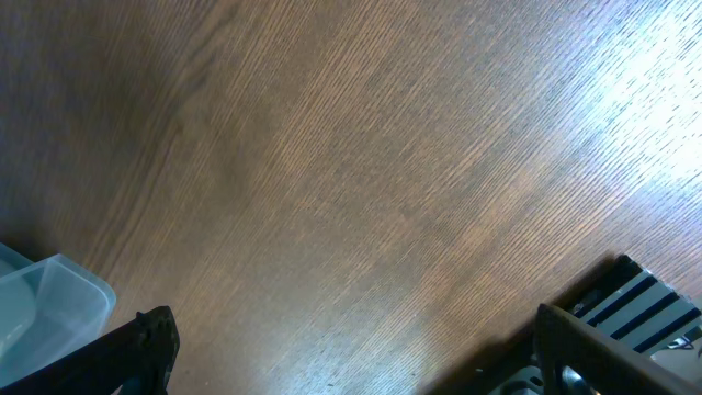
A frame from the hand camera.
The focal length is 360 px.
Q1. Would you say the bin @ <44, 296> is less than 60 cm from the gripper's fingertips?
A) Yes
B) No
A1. A) Yes

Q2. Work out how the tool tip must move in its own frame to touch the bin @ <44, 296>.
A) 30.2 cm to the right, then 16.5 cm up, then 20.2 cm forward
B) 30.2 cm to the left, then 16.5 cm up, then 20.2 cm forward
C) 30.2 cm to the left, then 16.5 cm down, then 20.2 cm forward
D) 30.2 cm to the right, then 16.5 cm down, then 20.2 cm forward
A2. C) 30.2 cm to the left, then 16.5 cm down, then 20.2 cm forward

